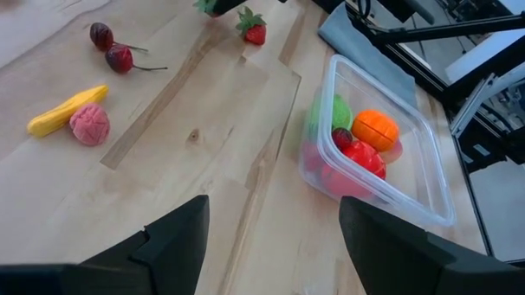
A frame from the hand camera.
Q1. If the dark red berry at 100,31 and the strawberry at 252,27 traded places in a tray, with the strawberry at 252,27 moving to where the dark red berry is, which way in the image would the strawberry at 252,27 move, left or right?
A1. Left

Q2. Of the strawberry at 252,27 and the dark red berry, is the strawberry at 252,27 the one that isn't nearer the camera?
A2. Yes

Q3. Which way would a fan aimed from the strawberry at 252,27 at the dark red berry push the air, right or left as seen by the camera?
A3. Left

Q4. Would a depth camera at this viewpoint give the strawberry at 252,27 a lesser depth reading than the dark red berry?
A4. No

